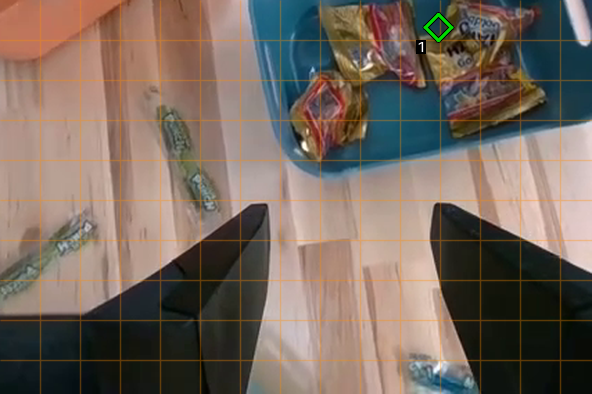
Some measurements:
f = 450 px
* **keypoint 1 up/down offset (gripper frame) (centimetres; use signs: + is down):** -2.0
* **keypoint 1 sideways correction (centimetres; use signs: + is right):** 8.3
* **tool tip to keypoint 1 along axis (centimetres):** 25.8
